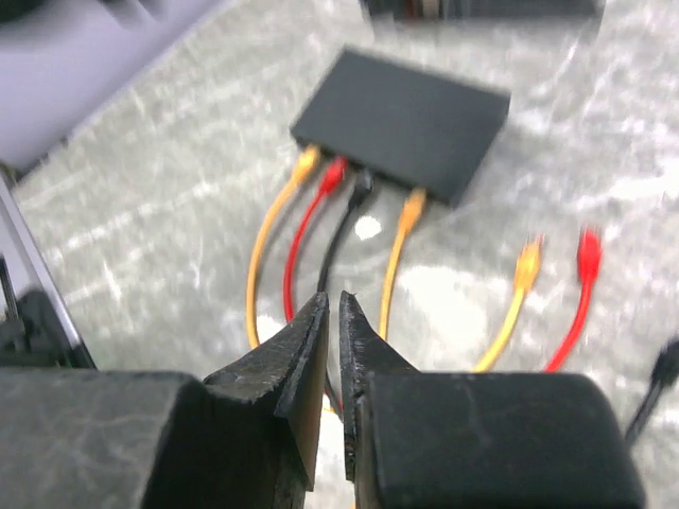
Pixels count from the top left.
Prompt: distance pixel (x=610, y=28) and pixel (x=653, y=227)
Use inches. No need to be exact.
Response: My estimate is 7 in.

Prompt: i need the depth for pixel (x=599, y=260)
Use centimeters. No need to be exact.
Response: It's about 29 cm away.

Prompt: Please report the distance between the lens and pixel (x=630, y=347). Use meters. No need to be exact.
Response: About 0.27 m from the camera.

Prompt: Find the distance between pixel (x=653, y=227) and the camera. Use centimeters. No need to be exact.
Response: Roughly 29 cm from the viewpoint.

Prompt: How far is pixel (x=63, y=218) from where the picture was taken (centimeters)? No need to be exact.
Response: Around 44 cm.

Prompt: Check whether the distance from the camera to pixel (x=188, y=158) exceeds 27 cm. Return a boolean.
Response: True

